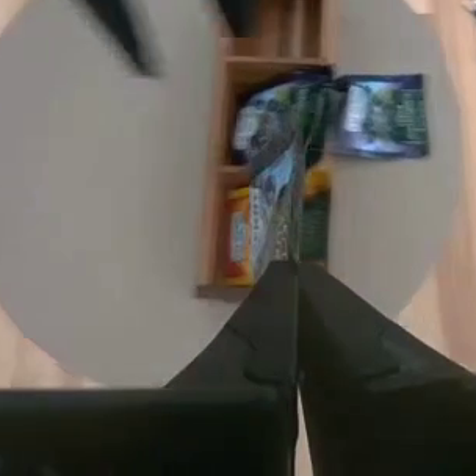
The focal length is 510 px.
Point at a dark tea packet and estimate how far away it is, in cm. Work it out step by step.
Location: (382, 130)
Opposite edges: (380, 75), (380, 157)
Size in the image = 157 - 75 = 82 px
True size ≈ 6.3 cm
Distance from the camera = focal length · true size / size in the image = 510 · 6.3 / 82 = 39.2 cm
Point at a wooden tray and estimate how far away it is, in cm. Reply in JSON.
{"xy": [292, 44], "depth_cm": 38.4}
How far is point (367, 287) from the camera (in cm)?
34.7
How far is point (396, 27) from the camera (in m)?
0.39
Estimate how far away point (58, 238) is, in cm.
37.0
